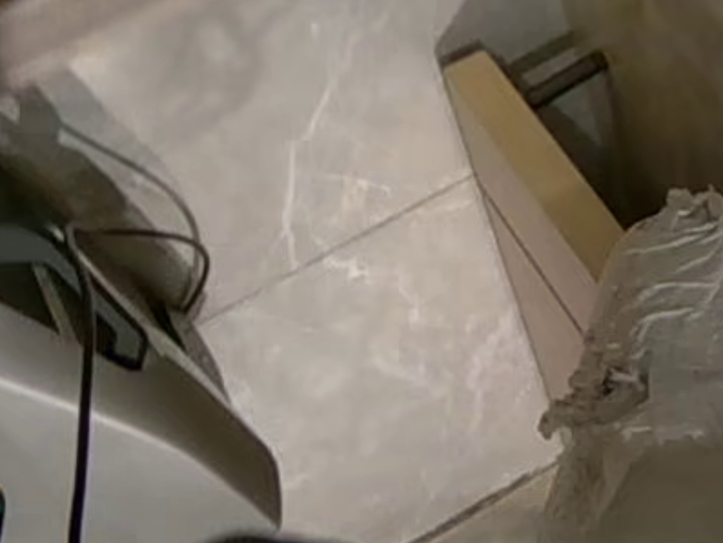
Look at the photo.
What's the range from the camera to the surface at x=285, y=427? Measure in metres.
The estimated depth of the surface at x=285, y=427 from the camera is 1.216 m.
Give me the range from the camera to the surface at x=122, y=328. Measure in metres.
In camera coordinates, the surface at x=122, y=328 has a depth of 0.797 m.
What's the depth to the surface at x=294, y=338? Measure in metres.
Relative to the camera, the surface at x=294, y=338 sits at a depth of 1.139 m.
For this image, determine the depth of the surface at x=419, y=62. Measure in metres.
The camera sees the surface at x=419, y=62 at a depth of 0.975 m.
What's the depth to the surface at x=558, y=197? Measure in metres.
The camera sees the surface at x=558, y=197 at a depth of 0.849 m.
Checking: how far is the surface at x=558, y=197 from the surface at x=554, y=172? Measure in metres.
The straight-line distance between the surface at x=558, y=197 and the surface at x=554, y=172 is 0.024 m.
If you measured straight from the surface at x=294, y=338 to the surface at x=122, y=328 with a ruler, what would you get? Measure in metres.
The real-world distance between the surface at x=294, y=338 and the surface at x=122, y=328 is approximately 0.354 m.
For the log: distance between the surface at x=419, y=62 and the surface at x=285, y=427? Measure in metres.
The surface at x=419, y=62 and the surface at x=285, y=427 are 0.425 m apart.
